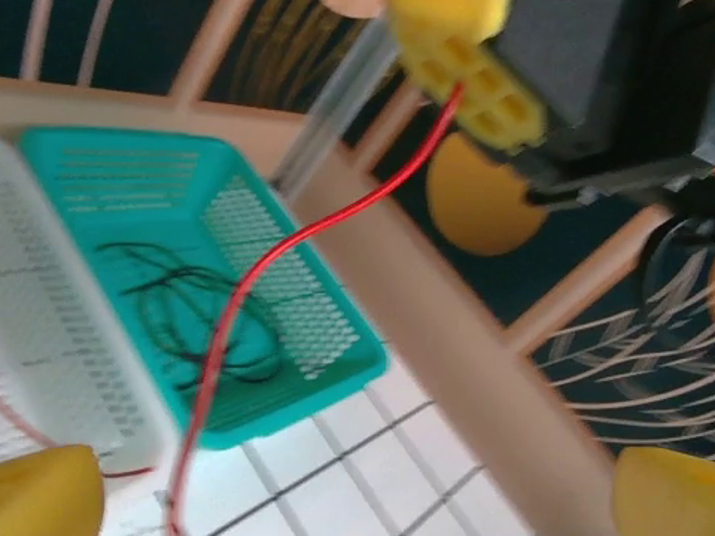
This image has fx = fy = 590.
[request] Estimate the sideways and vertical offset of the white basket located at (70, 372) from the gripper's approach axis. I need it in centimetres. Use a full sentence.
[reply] The in-plane displacement from the gripper axis to the white basket located at (70, 372) amounts to 21.7 cm to the left and 20.7 cm down.
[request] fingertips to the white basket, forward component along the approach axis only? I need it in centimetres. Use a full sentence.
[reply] Along where the gripper points, the separation between its tips and the white basket is 29.8 cm.
